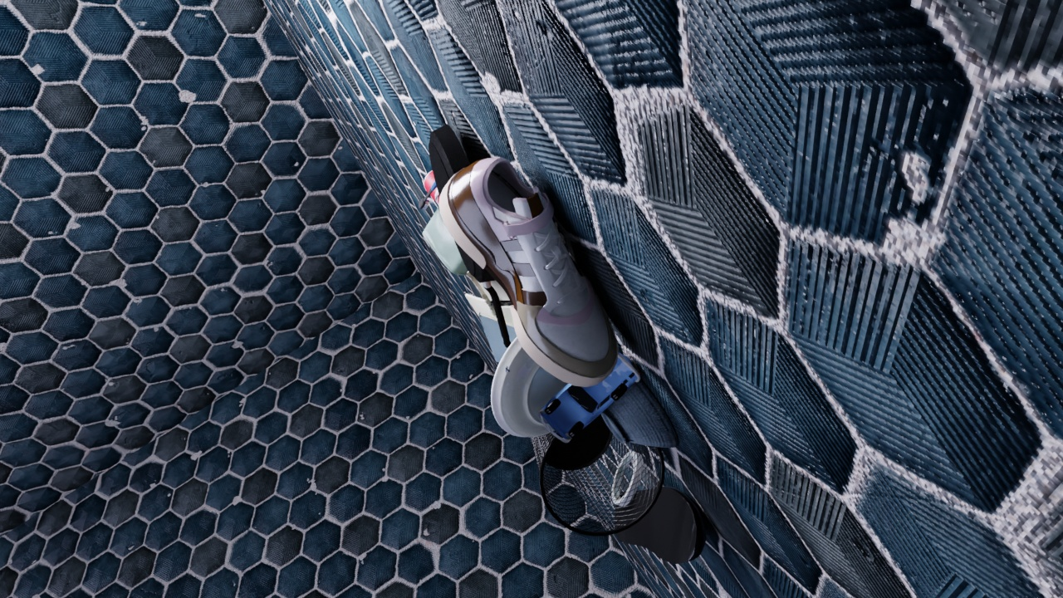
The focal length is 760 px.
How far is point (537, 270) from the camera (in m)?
0.80
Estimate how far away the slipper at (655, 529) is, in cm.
120.3
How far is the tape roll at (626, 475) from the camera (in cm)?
127.8
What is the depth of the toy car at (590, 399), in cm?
97.1
